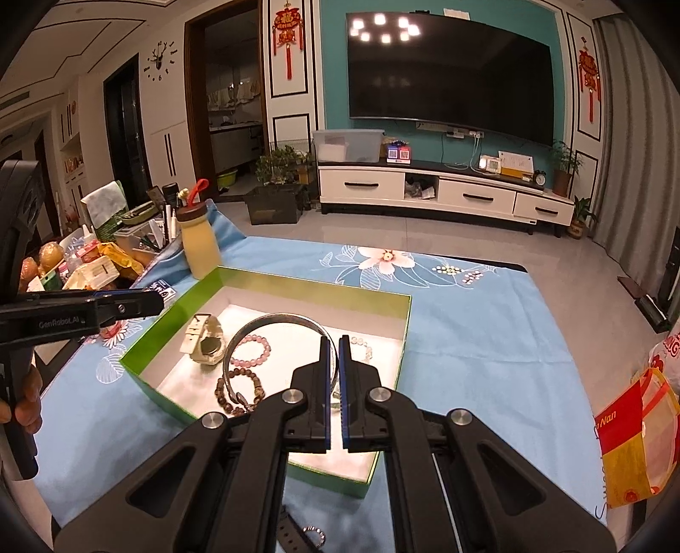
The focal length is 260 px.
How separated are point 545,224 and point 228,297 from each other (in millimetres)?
2367

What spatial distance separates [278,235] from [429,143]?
1343 millimetres

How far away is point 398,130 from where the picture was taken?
1743 mm

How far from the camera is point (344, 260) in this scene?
1.642 ft

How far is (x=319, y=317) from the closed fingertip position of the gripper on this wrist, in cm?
21.6

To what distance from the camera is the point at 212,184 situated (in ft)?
8.308

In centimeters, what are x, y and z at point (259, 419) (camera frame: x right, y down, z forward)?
(-2.3, 4.2, 6.7)

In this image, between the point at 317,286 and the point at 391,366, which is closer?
the point at 391,366

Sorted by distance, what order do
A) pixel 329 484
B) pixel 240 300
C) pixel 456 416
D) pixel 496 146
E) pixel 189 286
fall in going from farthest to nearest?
1. pixel 496 146
2. pixel 189 286
3. pixel 240 300
4. pixel 329 484
5. pixel 456 416

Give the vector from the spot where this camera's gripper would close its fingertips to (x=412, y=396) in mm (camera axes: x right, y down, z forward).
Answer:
(81, 92, 125)

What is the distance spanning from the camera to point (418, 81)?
1445 millimetres

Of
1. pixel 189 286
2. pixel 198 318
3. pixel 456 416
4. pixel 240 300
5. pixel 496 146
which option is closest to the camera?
pixel 456 416

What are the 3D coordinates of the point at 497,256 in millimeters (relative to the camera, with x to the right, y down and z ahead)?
(1002, -128, 1396)

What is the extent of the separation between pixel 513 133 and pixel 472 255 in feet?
3.648

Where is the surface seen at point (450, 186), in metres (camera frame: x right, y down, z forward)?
(0.787, -0.618, 1.601)

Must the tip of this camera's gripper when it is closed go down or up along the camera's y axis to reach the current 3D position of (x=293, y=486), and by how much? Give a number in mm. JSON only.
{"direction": "down", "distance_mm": 151}

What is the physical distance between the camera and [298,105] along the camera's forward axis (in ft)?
5.746

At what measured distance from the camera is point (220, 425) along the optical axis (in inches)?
2.48

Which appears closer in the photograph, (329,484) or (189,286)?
(329,484)

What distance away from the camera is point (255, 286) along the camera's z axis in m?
0.353

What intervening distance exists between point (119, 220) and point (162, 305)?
0.606m

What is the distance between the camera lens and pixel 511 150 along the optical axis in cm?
155.2

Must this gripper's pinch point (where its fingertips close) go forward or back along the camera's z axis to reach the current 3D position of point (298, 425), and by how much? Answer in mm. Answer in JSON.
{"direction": "back", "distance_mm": 59}

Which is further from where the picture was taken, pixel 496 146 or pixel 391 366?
pixel 496 146

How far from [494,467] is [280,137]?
229.7 cm

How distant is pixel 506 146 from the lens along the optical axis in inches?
61.03

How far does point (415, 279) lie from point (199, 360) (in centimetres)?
35.8
